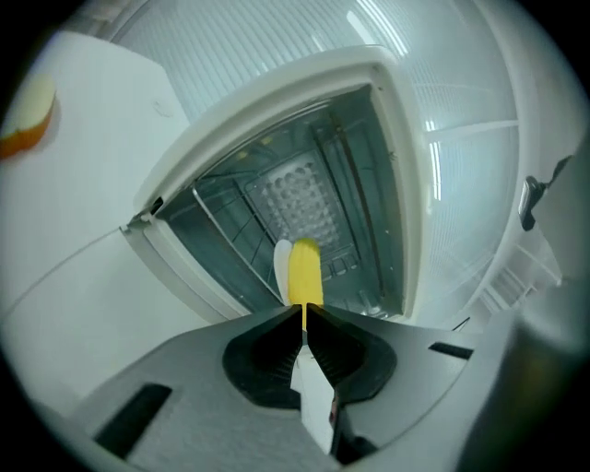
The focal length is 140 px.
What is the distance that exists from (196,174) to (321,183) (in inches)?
10.12

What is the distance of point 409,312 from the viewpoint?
0.191 m

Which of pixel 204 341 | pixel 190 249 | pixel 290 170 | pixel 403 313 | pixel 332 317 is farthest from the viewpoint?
pixel 290 170

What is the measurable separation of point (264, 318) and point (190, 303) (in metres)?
0.138

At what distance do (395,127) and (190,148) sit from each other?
15.4cm

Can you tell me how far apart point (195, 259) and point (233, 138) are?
14.1 centimetres

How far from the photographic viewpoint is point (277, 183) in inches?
12.11

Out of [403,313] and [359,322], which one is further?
[403,313]

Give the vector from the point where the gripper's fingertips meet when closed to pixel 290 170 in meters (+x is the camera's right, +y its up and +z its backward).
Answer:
(-0.027, 0.200, -0.184)

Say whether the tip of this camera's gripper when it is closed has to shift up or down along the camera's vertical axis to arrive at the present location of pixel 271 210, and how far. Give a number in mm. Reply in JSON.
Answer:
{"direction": "up", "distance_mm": 115}

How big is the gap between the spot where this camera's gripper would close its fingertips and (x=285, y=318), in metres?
0.036

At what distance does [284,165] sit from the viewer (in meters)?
0.289

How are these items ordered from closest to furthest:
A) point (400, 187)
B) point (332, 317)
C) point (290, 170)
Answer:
point (332, 317), point (400, 187), point (290, 170)

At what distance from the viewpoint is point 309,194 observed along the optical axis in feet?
1.044

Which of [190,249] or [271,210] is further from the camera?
[271,210]

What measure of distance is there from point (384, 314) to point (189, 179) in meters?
0.343

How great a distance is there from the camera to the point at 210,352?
4.2cm

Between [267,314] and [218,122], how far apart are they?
135 mm

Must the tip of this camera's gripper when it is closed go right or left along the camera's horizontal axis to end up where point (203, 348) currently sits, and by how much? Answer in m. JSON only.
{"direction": "left", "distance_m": 0.050}

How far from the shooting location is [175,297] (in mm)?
125

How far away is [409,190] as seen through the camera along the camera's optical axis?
97mm

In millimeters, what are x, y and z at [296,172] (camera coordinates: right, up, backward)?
(-7, 141, -297)

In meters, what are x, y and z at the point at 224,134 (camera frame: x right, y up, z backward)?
(-0.052, 0.071, -0.078)

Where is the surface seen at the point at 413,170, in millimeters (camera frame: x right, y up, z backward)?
(92, 53, -87)

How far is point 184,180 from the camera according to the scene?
92 millimetres

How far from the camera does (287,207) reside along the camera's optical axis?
33.5 cm

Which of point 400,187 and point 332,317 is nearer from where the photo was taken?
point 332,317
